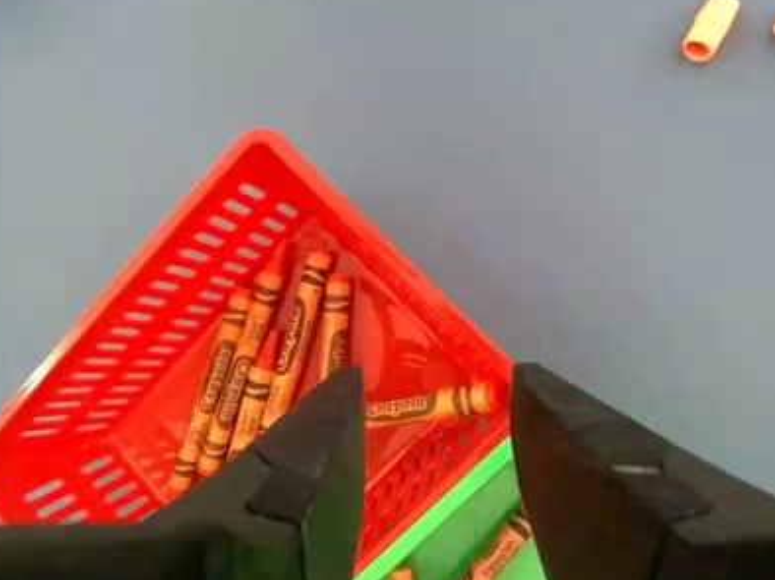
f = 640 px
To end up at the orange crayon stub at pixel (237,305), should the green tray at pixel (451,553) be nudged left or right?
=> left
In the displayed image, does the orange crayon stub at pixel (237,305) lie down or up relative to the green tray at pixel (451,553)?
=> up
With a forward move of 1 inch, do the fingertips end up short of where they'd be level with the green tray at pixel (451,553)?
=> yes
